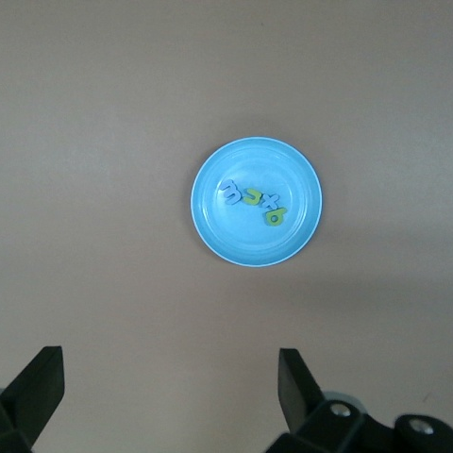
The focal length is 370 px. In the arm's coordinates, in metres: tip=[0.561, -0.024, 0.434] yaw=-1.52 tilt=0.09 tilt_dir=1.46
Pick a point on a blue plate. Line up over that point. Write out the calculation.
Blue plate: pixel (257, 248)
Where the gripper would land: (210, 248)
Gap right in the picture ≈ 0.075 m
Gap up in the picture ≈ -0.001 m
Picture right, in the arm's axes = (cos(yaw), sin(yaw)) = (cos(-1.52), sin(-1.52)) = (0.051, -0.999)
Picture up, in the arm's axes = (-sin(yaw), cos(yaw)) = (0.999, 0.051)
Move = gap right · picture right + gap up · picture up = 0.075 · (0.051, -0.999) + (-0.001) · (0.999, 0.051) = (0.003, -0.075) m
Target = tip + move = (0.561, -0.024) + (0.003, -0.075) = (0.564, -0.099) m
Distance to move = √(0.003² + (-0.075)²) = 0.075 m
Lined up before moving (within 0.02 m)? 0.075 ≥ 0.02, so no
